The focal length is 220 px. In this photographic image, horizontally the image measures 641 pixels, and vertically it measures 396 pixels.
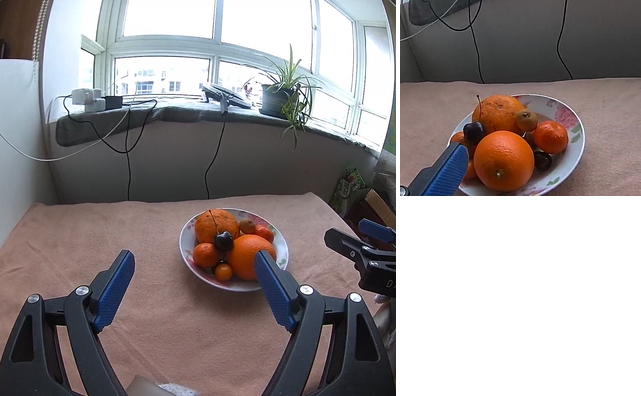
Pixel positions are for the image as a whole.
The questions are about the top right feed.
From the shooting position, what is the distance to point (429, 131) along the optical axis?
14.53 inches

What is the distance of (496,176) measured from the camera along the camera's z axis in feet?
0.657

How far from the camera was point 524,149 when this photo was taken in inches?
8.64

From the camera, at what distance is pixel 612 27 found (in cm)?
44.6

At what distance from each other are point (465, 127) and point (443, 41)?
1.398 ft

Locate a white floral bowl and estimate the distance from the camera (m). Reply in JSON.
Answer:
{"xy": [573, 143], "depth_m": 0.254}

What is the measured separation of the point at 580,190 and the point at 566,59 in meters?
0.355

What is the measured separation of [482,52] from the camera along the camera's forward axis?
0.576 m

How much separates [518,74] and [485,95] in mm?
178

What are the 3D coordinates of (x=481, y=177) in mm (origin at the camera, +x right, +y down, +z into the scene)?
(-42, 79, 213)

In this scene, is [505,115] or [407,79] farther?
[407,79]

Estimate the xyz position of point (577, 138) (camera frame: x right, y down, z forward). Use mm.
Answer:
(66, 48, 257)

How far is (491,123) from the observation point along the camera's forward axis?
10.58 inches

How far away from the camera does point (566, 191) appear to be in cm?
23.0

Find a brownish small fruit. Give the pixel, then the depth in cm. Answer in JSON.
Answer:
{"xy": [526, 120], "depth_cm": 25.8}

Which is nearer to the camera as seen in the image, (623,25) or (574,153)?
(574,153)

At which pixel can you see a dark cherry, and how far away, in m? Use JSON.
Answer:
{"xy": [474, 132], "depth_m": 0.247}

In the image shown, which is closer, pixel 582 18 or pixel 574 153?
pixel 574 153

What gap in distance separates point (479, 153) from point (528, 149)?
0.165 feet

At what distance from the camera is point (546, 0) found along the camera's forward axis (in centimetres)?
45.6
